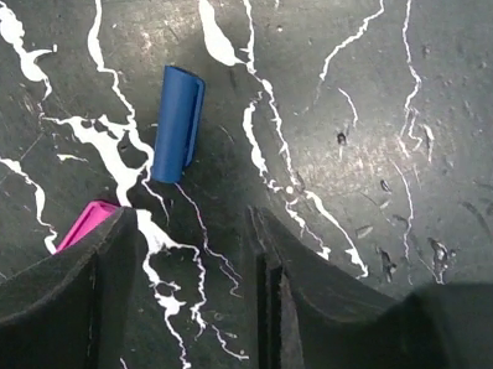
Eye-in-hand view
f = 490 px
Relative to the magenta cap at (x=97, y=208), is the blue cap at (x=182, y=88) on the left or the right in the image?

right

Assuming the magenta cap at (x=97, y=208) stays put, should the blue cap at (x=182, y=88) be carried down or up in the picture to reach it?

down

